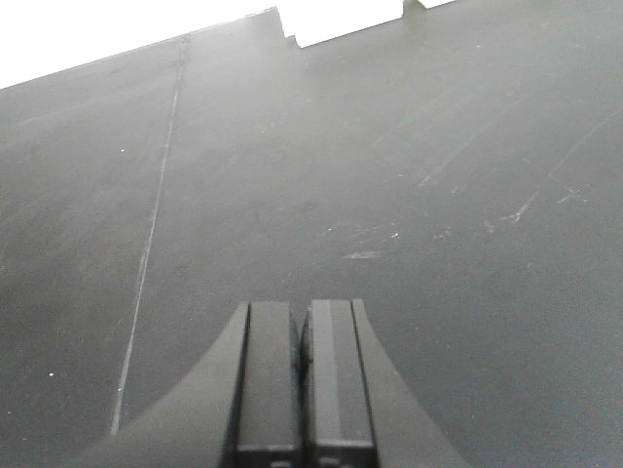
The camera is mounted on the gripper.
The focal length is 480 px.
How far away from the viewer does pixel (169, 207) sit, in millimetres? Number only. 402
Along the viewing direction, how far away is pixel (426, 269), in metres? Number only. 0.283
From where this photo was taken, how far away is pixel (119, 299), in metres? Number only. 0.330
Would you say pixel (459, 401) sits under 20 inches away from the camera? Yes.
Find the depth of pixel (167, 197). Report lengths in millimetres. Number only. 414
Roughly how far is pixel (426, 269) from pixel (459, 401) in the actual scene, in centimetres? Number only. 8.1
